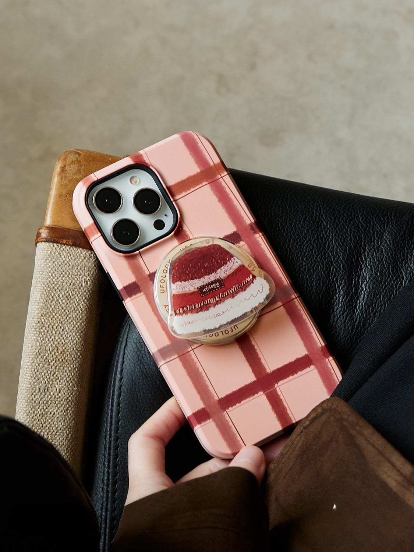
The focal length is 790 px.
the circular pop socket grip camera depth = 38.9 cm
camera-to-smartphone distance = 38.8 cm
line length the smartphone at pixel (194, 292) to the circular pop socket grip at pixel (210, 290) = 0.8 cm
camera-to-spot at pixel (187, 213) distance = 40.3 cm
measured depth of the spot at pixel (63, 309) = 39.6 cm
